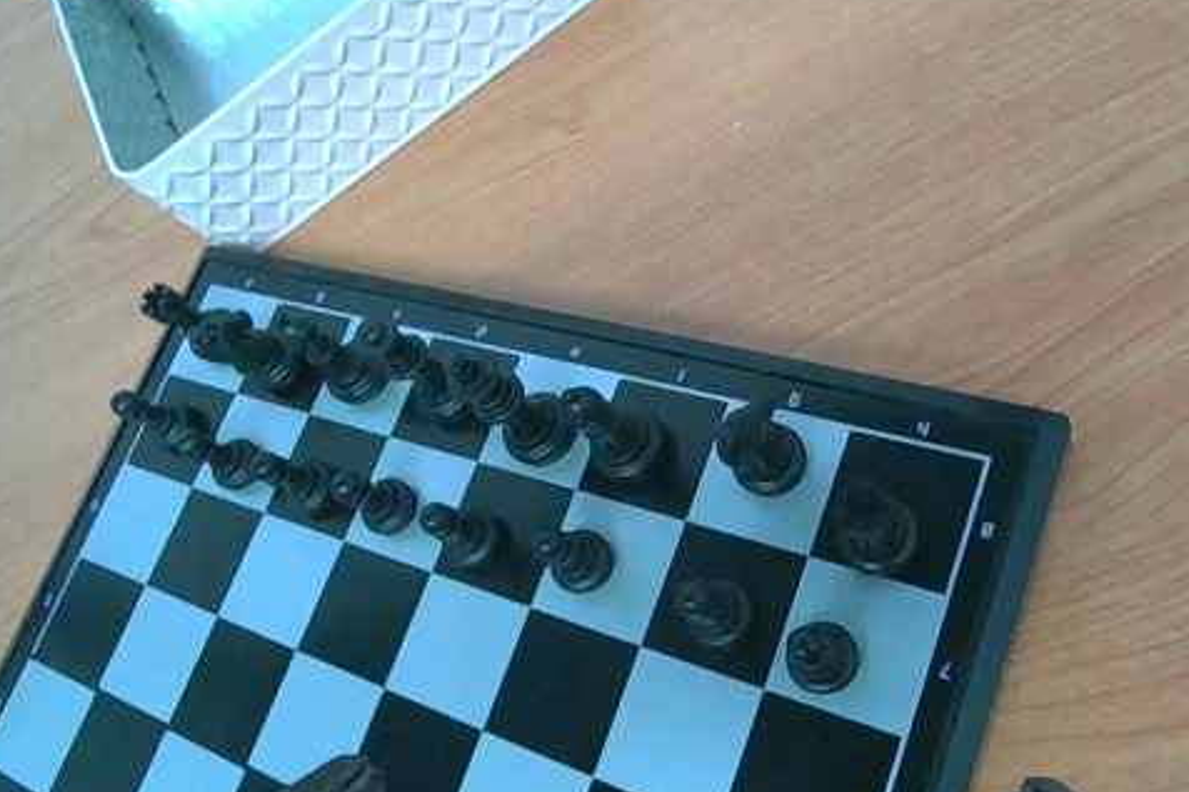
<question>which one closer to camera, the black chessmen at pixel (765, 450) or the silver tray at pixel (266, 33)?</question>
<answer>the black chessmen</answer>
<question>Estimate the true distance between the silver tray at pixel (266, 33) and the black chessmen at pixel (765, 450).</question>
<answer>300 mm</answer>
